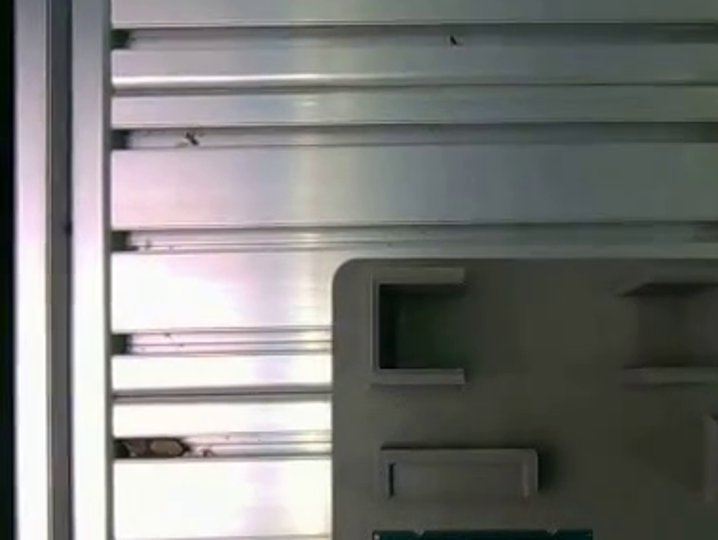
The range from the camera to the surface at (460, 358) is 27.9 centimetres.
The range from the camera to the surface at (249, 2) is 31.1 centimetres.
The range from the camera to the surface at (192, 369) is 29.5 centimetres.
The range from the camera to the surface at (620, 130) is 29.3 centimetres.
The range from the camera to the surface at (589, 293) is 27.9 centimetres.
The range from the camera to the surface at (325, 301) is 29.2 centimetres.
